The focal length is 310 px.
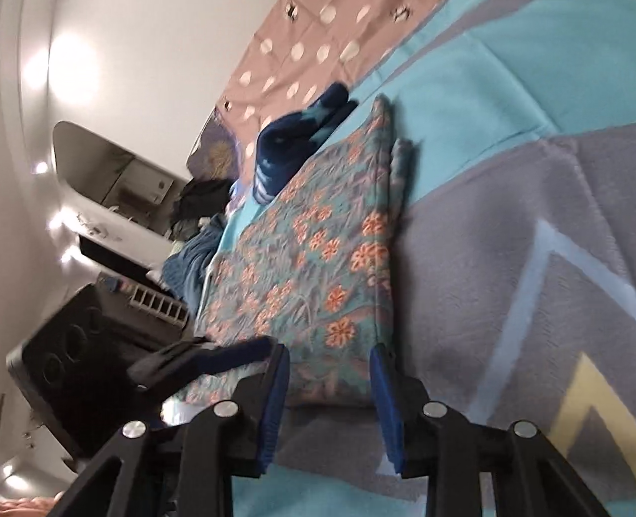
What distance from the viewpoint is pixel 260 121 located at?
123.2 centimetres

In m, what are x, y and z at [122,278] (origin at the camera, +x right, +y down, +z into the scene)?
(-2.811, 0.249, 3.755)

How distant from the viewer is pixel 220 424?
0.227ft

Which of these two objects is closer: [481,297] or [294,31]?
[481,297]

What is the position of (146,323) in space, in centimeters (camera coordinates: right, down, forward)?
(-264.6, 97.2, 412.7)

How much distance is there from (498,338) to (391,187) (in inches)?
5.26

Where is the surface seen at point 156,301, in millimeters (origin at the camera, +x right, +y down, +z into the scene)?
(-2438, 617, 4135)

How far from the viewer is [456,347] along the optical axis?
0.392 ft

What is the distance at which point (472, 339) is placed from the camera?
11.5 centimetres

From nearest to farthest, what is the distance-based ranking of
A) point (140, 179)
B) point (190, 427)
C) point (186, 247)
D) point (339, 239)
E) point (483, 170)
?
point (190, 427) → point (483, 170) → point (339, 239) → point (186, 247) → point (140, 179)

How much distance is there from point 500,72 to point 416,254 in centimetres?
17.4

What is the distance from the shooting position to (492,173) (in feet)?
0.477

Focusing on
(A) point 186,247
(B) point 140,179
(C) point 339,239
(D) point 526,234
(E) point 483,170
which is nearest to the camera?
(D) point 526,234

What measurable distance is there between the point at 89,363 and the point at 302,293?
0.159m

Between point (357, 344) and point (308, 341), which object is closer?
point (357, 344)

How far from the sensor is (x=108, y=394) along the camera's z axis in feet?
0.444

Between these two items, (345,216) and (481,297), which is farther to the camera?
(345,216)

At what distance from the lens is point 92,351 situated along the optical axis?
13.1 centimetres

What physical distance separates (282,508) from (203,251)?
3.878 feet

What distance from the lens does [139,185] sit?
12.073 feet

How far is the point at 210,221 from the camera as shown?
4.569ft

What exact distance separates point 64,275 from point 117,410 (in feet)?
16.757

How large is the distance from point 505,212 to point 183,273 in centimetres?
133.0
